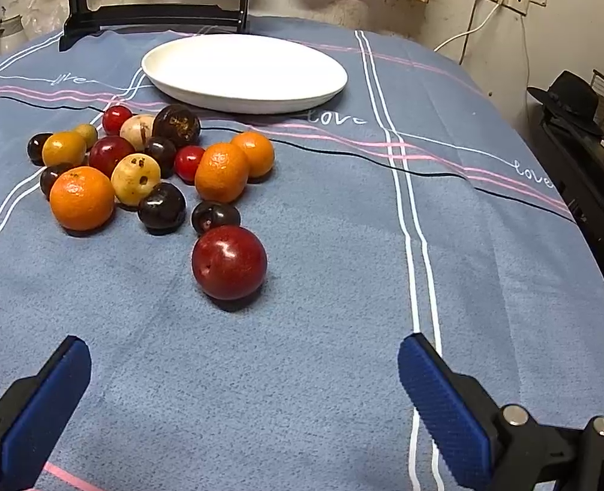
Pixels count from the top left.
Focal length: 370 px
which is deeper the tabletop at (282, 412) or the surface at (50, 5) the surface at (50, 5)
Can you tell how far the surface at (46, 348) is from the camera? about 0.156 meters
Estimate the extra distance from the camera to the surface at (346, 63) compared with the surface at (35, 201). about 0.293 meters
